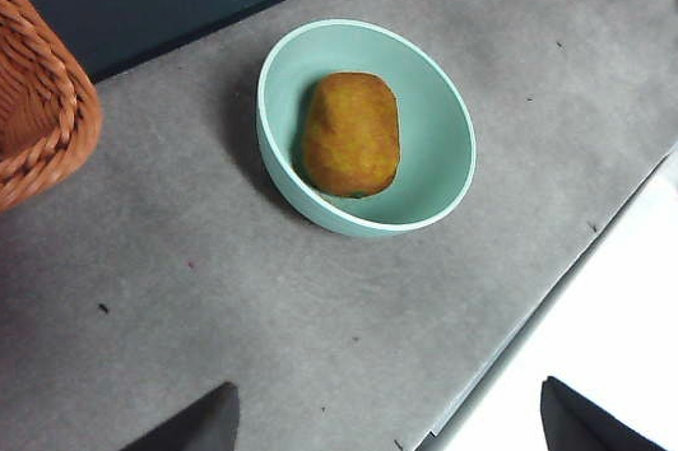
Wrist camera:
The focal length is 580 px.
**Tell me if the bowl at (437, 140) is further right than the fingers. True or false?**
true

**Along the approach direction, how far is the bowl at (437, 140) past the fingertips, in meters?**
Approximately 0.236 m.

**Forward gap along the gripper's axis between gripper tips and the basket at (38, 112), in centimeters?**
13.2 cm in the pointing direction.

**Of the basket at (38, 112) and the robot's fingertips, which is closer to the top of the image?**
The basket at (38, 112) is nearer the top of the image than the robot's fingertips.

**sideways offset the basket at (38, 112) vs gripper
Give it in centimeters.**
14.2 cm left, approximately.

